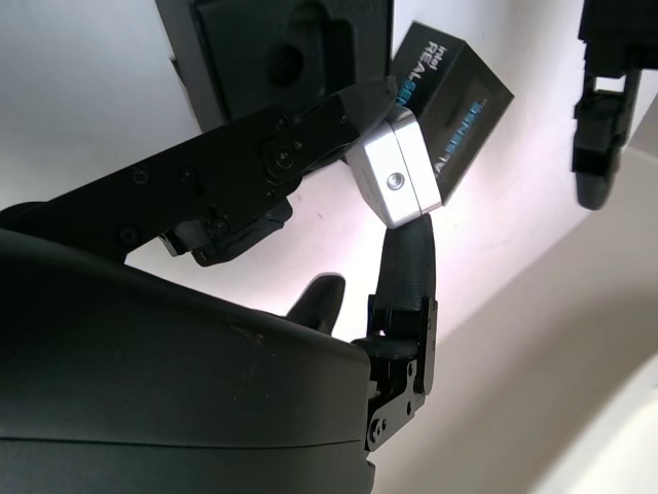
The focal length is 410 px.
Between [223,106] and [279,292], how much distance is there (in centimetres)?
18.6

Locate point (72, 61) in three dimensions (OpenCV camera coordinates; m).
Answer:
(-0.097, -0.068, 0.146)

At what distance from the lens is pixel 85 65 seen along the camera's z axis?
5.85 inches

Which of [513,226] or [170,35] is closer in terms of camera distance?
[170,35]

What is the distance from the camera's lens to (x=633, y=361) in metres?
0.979

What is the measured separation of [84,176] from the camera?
6.74 inches

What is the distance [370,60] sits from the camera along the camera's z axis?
182 mm

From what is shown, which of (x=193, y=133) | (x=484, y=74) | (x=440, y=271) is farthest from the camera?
(x=440, y=271)

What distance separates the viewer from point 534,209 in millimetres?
620

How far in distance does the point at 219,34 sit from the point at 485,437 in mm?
977

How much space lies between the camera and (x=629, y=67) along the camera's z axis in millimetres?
204

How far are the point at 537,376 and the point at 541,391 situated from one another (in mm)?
37

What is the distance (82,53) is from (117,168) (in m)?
0.048

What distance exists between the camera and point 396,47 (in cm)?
23.9

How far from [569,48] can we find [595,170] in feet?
0.631

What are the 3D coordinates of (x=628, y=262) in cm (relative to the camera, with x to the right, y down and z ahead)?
(76.7, 4.0, 105.6)

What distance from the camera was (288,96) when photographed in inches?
6.55

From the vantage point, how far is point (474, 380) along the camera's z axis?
3.175 ft

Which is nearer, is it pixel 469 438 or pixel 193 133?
pixel 193 133

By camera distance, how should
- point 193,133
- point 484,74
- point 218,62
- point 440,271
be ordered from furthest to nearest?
1. point 440,271
2. point 484,74
3. point 193,133
4. point 218,62

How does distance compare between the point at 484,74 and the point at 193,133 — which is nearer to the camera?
the point at 193,133

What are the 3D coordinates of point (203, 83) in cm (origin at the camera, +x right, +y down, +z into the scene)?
(-5.1, -6.2, 15.2)

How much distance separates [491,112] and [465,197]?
0.161m
